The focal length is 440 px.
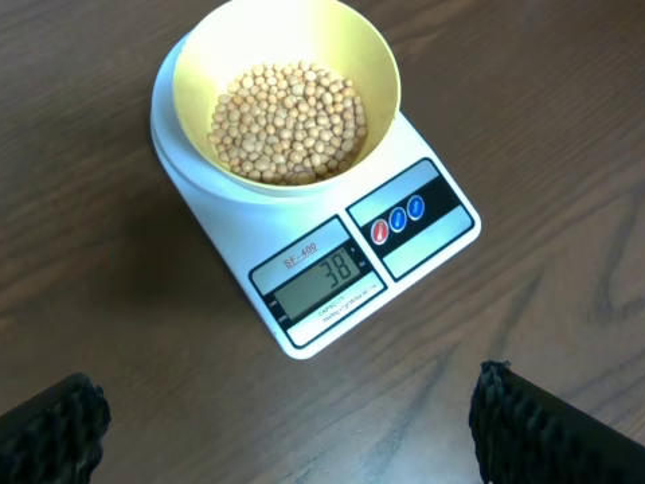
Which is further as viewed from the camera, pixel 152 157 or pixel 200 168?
pixel 152 157

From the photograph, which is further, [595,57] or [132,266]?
[595,57]

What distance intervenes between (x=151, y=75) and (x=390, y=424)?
29.3cm

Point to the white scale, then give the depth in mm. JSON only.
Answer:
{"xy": [356, 256], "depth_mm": 273}

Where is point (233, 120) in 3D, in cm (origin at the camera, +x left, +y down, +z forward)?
(5.4, -7.3, 25.9)

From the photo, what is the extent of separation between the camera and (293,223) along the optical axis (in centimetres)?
27.0

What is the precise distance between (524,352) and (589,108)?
19.5cm

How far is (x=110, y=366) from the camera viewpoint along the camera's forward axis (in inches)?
10.17

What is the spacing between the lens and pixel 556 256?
12.11 inches

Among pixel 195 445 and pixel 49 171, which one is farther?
pixel 49 171

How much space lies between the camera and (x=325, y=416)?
0.864 feet

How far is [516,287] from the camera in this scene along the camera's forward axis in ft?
0.979

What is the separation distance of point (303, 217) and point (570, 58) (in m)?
0.257

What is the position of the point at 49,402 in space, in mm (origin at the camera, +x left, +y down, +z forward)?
(48, 28, 73)

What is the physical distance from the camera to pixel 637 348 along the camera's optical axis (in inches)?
11.62

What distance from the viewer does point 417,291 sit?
0.291 m

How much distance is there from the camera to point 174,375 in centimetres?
26.1

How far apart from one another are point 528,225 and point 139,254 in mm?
265

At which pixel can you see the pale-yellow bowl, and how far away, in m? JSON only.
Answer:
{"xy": [276, 89], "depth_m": 0.269}
